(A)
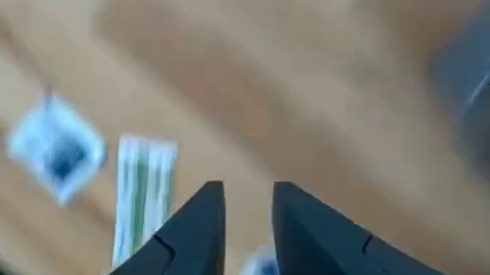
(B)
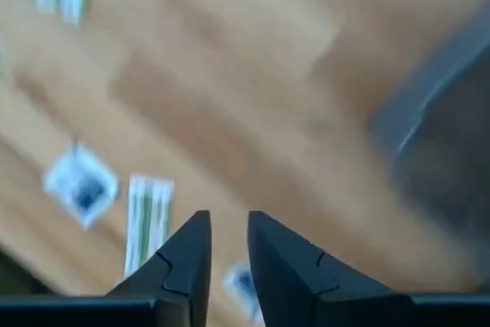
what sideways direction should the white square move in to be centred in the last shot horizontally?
right
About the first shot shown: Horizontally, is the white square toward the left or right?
left
